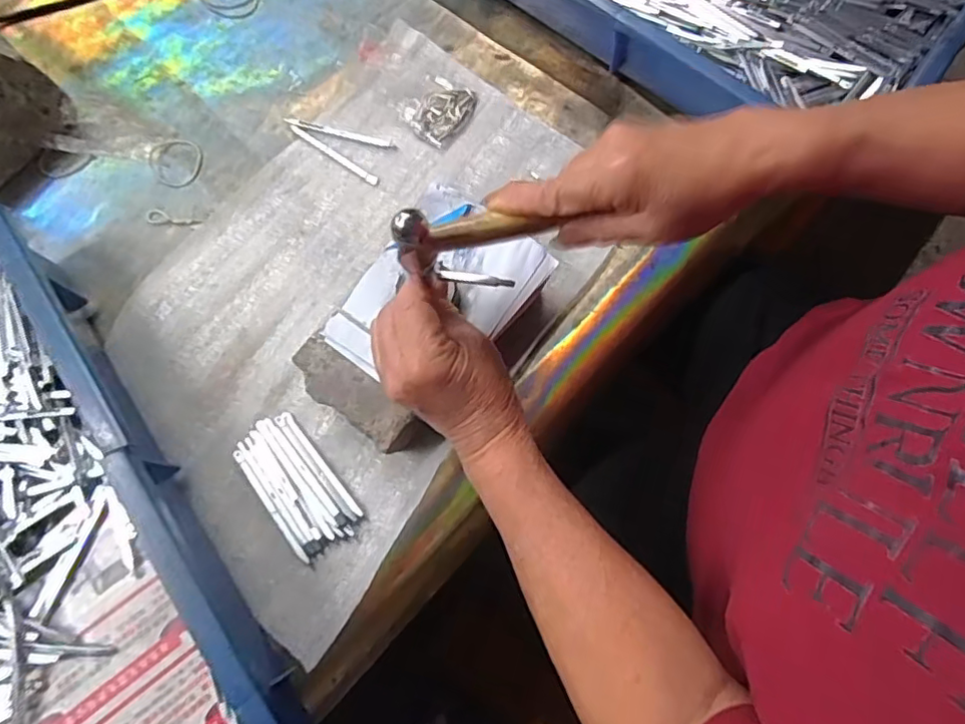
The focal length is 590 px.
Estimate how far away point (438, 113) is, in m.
0.480
